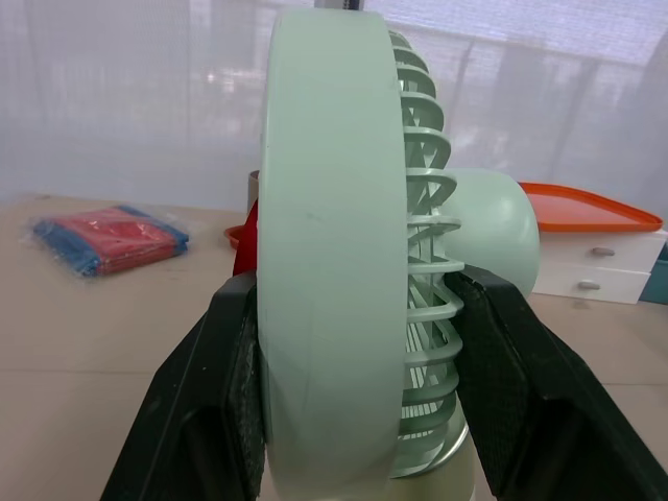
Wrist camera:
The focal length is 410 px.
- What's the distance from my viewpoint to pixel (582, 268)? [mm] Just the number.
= 518
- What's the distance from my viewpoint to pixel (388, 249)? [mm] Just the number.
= 66
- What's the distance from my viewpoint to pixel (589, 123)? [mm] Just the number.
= 805
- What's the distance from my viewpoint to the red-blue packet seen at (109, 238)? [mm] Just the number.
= 443
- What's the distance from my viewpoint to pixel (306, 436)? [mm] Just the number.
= 69
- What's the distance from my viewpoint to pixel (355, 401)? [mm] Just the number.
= 66
